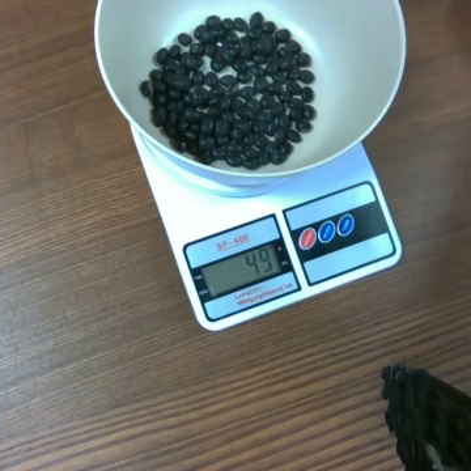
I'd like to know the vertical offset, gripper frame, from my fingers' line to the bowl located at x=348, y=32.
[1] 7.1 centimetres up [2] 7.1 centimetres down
1
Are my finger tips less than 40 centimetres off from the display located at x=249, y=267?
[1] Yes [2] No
1
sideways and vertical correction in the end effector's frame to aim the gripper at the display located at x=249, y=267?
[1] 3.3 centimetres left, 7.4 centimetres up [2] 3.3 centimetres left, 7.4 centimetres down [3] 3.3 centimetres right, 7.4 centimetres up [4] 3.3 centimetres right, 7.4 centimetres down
4
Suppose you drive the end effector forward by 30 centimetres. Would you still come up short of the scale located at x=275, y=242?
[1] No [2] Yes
1
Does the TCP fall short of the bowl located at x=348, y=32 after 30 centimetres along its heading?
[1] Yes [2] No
2
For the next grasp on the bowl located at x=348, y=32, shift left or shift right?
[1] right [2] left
1
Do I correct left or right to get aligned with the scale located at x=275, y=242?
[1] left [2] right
2
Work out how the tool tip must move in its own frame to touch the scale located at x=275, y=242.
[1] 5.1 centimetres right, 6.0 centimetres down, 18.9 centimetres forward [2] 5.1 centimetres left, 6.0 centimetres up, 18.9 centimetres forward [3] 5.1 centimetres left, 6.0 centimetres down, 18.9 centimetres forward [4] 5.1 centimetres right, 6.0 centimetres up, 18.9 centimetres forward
1
